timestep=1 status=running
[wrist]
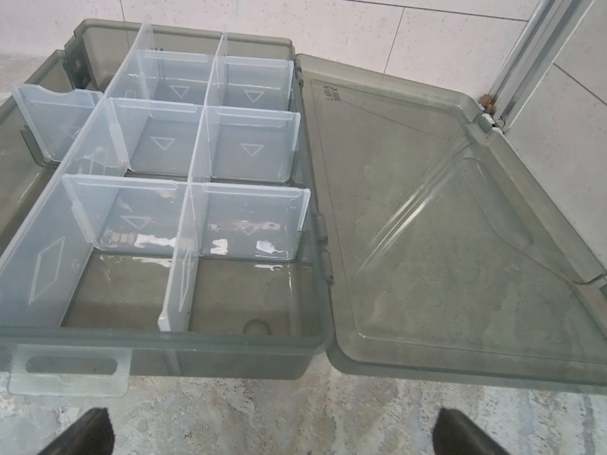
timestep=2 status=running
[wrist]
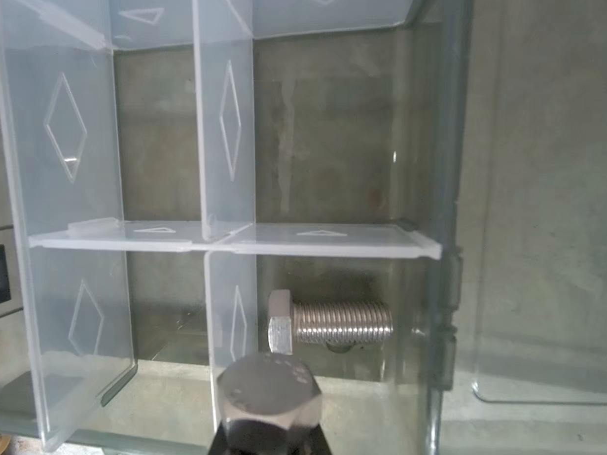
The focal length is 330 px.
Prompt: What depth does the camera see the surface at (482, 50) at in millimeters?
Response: Roughly 133 millimetres.

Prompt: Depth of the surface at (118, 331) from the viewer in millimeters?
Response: I'd say 146 millimetres.

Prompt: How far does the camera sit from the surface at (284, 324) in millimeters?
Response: I'd estimate 127 millimetres.

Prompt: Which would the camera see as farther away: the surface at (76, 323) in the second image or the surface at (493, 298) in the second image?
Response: I think the surface at (493, 298) in the second image.

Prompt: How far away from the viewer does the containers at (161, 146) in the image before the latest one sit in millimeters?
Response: Roughly 232 millimetres from the viewpoint.

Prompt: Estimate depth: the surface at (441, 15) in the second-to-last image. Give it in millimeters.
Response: 399 millimetres, roughly.

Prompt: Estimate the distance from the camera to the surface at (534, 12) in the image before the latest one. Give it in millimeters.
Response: Roughly 405 millimetres.

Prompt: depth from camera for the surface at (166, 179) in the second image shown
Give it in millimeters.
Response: Approximately 149 millimetres.

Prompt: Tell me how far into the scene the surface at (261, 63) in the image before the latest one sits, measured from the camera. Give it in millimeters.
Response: 278 millimetres from the camera.

